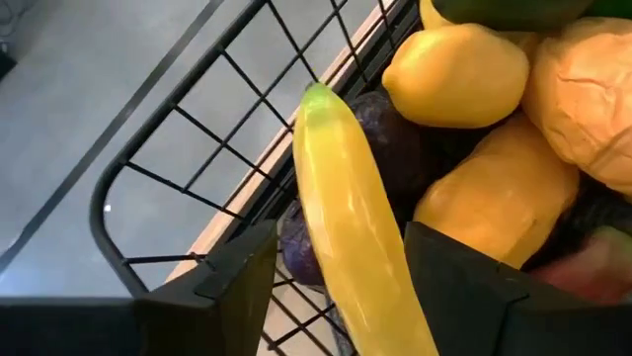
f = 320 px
distance from camera to the banana seen at (x=352, y=227) (millimeters) = 125
3D distance between point (x=579, y=300) and the banana seen at (x=352, y=227) (millimeters) = 75
lens-to-point (x=140, y=187) distance (millimeters) = 1347
point (x=545, y=103) depth (millimeters) = 136
estimated depth of point (x=86, y=237) (millimeters) = 1353
measured depth of point (x=607, y=184) (millimeters) = 125
point (x=399, y=234) compared to point (x=579, y=300), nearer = point (x=579, y=300)
measured distance point (x=545, y=103) to point (x=457, y=22) (millimeters) = 53
